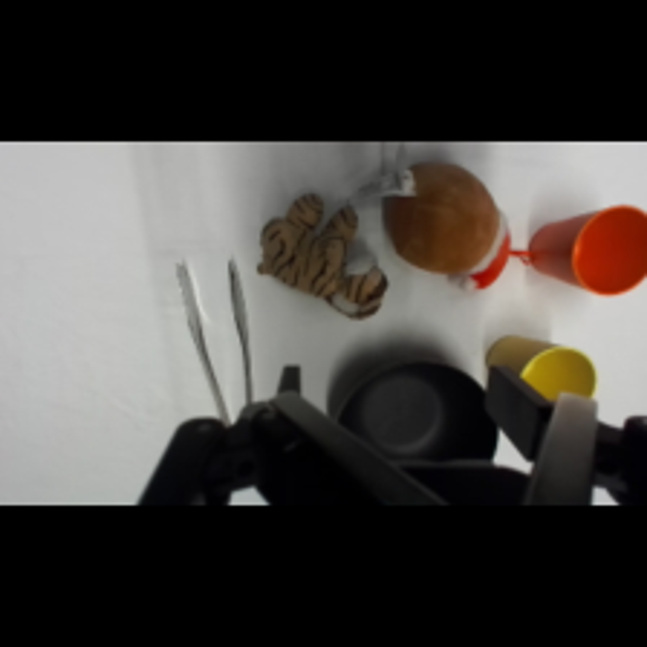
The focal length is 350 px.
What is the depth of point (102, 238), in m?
0.36
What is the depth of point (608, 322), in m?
0.42
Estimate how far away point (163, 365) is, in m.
0.40
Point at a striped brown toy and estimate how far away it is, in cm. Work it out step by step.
Position in the image: (307, 261)
Edges: (270, 223), (386, 281)
Size in the image = √((386 − 270)² + (281 − 223)²) = 130 px
True size ≈ 12.3 cm
Depth = focal length × true size / size in the image = 350 × 12.3 / 130 = 33.1 cm
